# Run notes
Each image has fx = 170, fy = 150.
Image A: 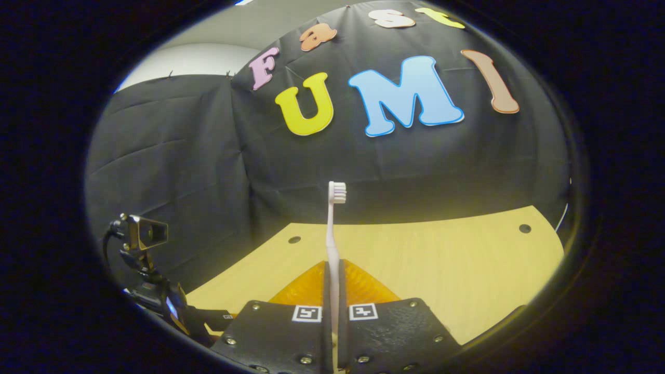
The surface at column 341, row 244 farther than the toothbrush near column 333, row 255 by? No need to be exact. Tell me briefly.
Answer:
By about 0.39 m.
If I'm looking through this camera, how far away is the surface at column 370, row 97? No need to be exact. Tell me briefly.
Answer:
It's 0.51 m away.
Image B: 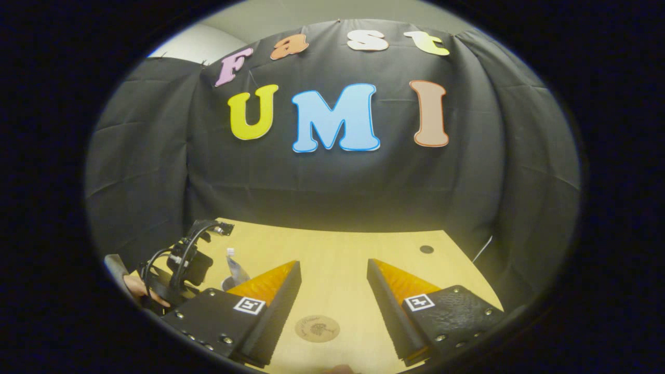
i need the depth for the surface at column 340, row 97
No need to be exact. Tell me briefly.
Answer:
Somewhere near 0.55 m.
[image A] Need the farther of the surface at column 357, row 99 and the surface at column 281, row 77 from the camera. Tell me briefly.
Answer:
The surface at column 281, row 77.
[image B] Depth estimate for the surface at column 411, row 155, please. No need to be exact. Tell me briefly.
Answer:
It's roughly 0.53 m from the lens.
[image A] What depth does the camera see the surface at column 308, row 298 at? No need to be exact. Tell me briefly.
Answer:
Around 0.08 m.
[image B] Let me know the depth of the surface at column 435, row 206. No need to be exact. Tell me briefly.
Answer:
Roughly 0.56 m from the viewpoint.
